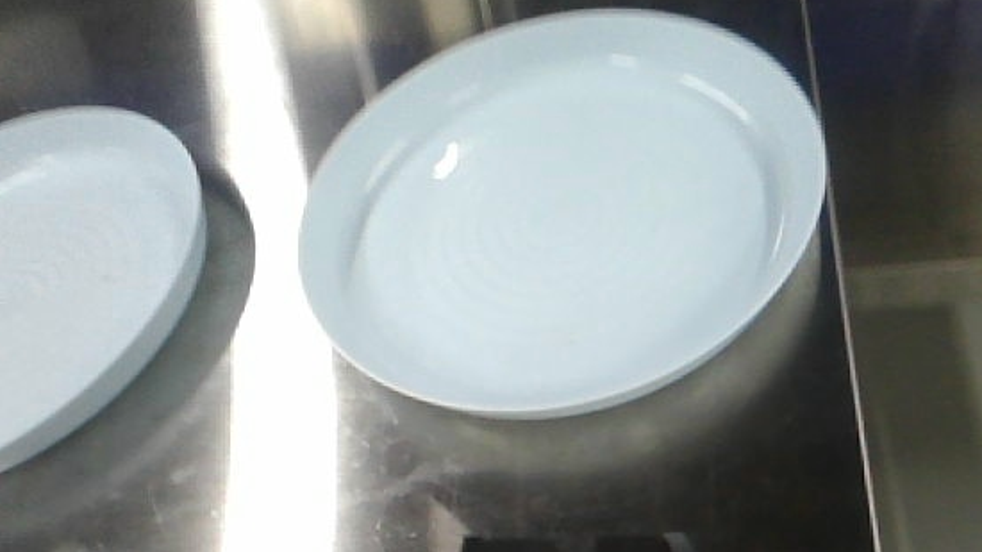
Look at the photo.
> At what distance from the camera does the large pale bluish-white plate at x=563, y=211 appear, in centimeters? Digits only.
32
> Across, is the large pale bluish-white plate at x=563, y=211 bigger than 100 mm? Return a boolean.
true
